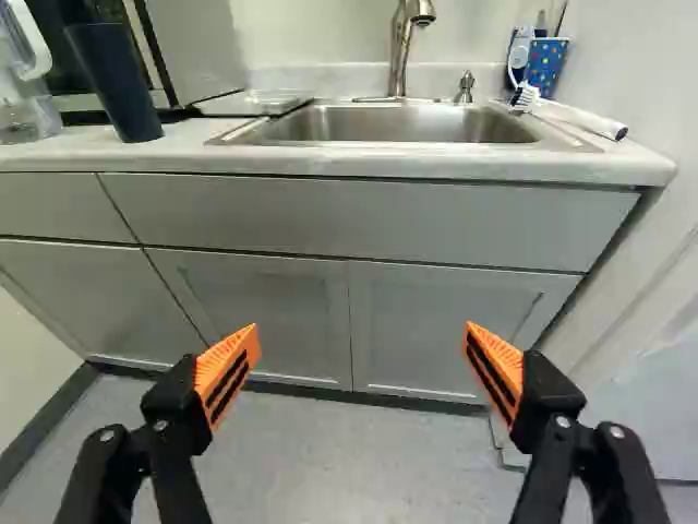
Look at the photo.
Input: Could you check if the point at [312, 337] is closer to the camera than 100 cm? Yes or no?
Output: Yes.
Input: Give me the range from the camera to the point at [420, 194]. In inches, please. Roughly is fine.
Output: 16 in.
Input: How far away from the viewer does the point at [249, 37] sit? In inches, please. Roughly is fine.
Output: 31 in.
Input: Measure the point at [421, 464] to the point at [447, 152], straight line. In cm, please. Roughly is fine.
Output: 84 cm.
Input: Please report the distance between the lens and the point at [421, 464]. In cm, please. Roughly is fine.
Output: 77 cm.
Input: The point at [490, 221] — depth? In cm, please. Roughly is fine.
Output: 43 cm.
